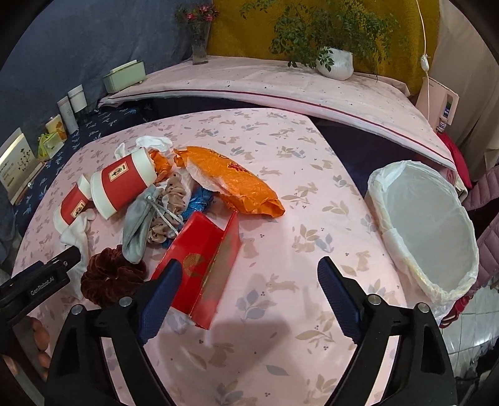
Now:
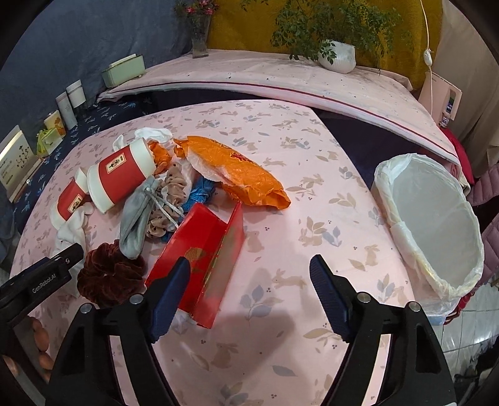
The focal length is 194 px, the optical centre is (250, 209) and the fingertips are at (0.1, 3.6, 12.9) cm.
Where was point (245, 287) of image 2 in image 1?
[241, 291]
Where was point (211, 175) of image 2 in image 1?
[209, 185]
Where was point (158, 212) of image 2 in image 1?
[159, 220]
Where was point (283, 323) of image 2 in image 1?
[277, 324]
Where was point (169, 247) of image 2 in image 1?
[170, 253]
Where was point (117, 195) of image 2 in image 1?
[120, 202]
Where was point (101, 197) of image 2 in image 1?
[104, 204]
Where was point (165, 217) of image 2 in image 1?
[166, 224]
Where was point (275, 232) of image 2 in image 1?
[270, 239]
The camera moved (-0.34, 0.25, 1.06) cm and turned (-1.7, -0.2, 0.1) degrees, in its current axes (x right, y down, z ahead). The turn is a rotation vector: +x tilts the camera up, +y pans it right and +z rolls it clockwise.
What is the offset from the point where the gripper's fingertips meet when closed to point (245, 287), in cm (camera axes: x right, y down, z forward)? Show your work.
In image 1: (241, 291)
Lens distortion: small
Corrected for the turn = (241, 291) rotated by (1.7, 0.2, -0.1) degrees = (242, 284)
Shift in x = 242 - 245 = -3 px, too small to triangulate
Depth ≈ 15.7 cm
Right of the camera ≈ -0.5 cm
Down from the camera ≈ 6.7 cm
From the fingertips = (right, down, depth) - fingertips = (-0.5, 6.7, 15.7) - (0.1, 3.6, 12.9) = (-0.6, 3.1, 2.8) cm
Is that point where the fingertips would close? no
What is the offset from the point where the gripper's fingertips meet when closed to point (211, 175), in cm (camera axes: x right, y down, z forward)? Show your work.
In image 1: (209, 185)
Lens distortion: small
Corrected for the turn = (209, 185) rotated by (1.7, 0.2, -0.1) degrees = (209, 179)
Shift in y = 179 - 175 = 4 px, too small to triangulate
Depth ≈ 17.4 cm
Right of the camera = (x - centre x) × depth / focal length = (211 - 250) × 17.4 / 194 = -3.5 cm
Down from the camera = (y - centre y) × depth / focal length = (175 - 209) × 17.4 / 194 = -3.0 cm
From the fingertips = (right, down, depth) - fingertips = (-3.5, -3.0, 17.4) - (0.1, 3.6, 12.9) = (-3.6, -6.6, 4.5) cm
Is that point where the fingertips would close? no
